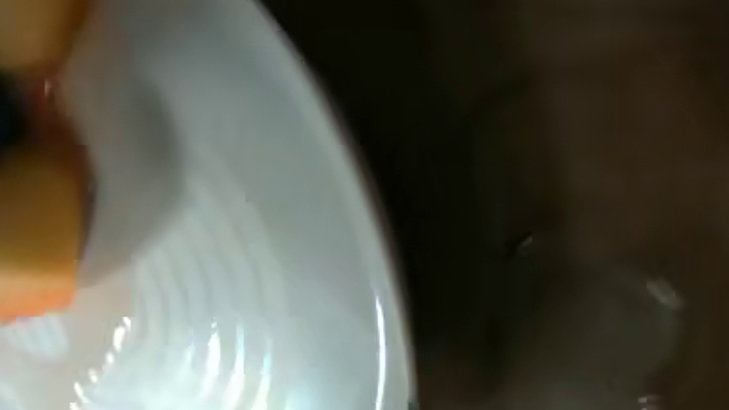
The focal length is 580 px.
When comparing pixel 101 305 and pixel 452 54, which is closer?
pixel 452 54

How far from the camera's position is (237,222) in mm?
129

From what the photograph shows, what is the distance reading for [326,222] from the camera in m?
0.118

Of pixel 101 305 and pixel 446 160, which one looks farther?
pixel 101 305

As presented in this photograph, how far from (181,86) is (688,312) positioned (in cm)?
10.8

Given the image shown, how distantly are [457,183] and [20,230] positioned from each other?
9.5cm

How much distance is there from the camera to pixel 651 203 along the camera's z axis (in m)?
0.090

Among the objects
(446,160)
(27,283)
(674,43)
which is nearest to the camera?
(674,43)

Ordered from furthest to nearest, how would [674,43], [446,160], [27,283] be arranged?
[27,283], [446,160], [674,43]

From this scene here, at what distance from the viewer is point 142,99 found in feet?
0.439

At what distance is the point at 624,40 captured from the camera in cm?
8.9

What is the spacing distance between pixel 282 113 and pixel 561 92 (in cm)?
5.4

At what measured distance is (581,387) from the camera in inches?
3.99

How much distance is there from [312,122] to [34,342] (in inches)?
4.52

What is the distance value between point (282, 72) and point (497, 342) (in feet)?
0.219

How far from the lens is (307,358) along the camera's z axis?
0.417 feet

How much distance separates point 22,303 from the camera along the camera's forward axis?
13.3cm

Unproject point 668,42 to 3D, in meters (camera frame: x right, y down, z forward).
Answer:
(0.046, -0.025, 0.085)

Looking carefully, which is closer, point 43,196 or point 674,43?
point 674,43

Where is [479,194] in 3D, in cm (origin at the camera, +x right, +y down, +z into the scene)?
(2.1, -0.2, 10.4)

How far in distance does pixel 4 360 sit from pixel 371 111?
0.470 ft

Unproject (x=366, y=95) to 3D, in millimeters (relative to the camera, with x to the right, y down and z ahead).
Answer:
(1, -21, 112)

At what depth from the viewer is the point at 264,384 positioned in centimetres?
13.5
